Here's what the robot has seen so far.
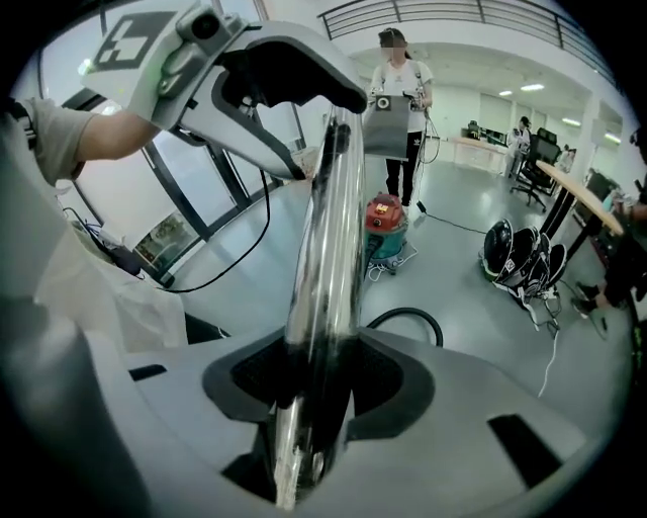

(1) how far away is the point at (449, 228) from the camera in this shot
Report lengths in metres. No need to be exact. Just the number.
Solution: 1.2
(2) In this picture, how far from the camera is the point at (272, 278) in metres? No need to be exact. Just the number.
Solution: 1.3
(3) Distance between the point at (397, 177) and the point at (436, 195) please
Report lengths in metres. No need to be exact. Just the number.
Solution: 0.8
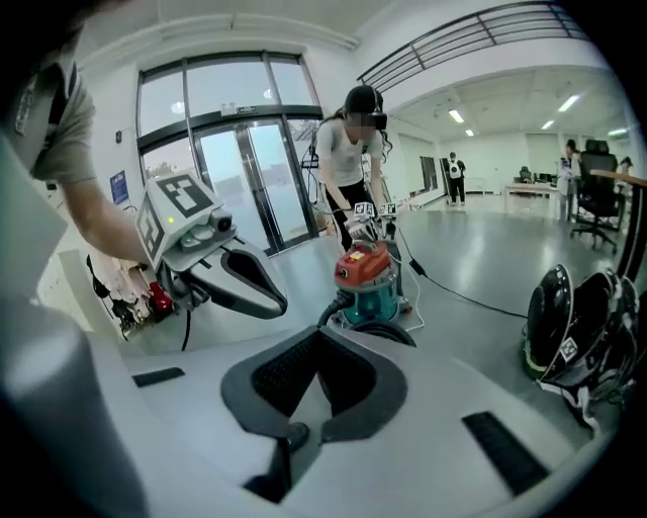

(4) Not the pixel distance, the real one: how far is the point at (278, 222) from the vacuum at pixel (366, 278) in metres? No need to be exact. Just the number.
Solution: 2.4
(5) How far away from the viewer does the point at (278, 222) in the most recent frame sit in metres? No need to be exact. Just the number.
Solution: 2.7
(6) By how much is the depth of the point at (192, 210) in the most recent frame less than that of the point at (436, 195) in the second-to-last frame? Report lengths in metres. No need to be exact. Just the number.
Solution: 1.4
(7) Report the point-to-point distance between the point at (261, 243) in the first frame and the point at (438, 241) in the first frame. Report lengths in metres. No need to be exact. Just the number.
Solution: 1.8
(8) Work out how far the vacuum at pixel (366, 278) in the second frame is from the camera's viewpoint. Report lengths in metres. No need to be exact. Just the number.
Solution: 0.6
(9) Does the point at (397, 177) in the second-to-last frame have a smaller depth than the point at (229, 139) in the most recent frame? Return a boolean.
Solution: True
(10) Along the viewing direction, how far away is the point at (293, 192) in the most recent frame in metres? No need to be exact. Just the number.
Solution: 2.8
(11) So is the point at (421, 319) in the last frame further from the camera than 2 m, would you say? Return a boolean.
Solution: False
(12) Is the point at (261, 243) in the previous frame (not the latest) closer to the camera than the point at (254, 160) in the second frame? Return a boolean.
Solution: True
